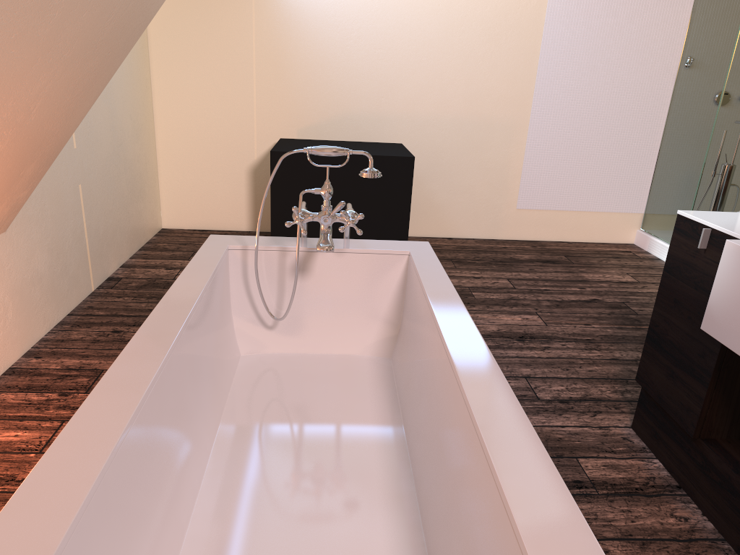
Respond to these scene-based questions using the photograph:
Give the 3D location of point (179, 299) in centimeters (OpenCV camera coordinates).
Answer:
(-49, -1, 166)

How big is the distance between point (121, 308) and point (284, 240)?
4.97 ft

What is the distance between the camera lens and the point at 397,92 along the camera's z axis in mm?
4817

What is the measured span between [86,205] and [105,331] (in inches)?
32.2

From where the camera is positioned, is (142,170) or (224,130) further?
(224,130)

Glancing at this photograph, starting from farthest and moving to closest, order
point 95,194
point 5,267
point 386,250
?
point 95,194, point 5,267, point 386,250

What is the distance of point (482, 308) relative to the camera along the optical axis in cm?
365

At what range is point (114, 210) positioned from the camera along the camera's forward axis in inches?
156

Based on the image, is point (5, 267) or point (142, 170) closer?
point (5, 267)

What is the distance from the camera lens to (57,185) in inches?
123

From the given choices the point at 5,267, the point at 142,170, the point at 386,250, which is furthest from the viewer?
the point at 142,170

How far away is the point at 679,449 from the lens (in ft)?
6.99

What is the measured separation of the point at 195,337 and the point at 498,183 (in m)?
3.91

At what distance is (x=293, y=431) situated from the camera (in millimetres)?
1775

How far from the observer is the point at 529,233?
5.28 m

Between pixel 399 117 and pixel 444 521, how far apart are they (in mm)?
4016

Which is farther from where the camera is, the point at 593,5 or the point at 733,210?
the point at 593,5

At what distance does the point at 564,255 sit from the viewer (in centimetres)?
489

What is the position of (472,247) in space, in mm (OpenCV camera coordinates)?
(801, -433, 4983)

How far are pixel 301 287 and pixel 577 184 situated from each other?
3.58m

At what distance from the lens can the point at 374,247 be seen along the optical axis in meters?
2.26

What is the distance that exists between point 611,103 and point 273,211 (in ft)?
9.18

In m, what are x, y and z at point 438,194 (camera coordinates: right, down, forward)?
(0.55, -0.87, 5.11)
